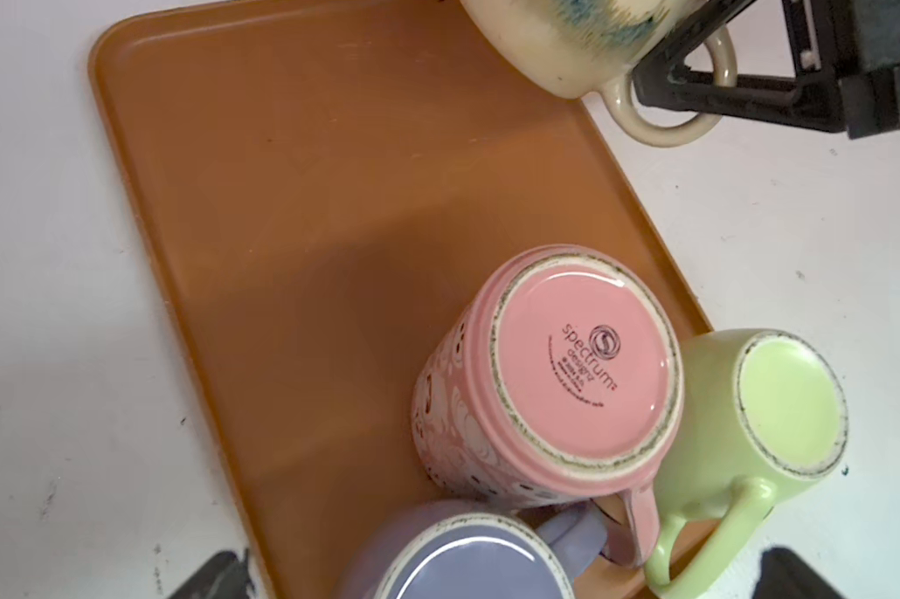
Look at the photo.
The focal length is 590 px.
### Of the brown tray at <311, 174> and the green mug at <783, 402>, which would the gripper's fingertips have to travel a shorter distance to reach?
the green mug

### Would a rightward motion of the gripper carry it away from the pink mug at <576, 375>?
no

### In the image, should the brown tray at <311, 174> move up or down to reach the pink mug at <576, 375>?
down

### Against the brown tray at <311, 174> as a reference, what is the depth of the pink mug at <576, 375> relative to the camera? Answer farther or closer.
closer

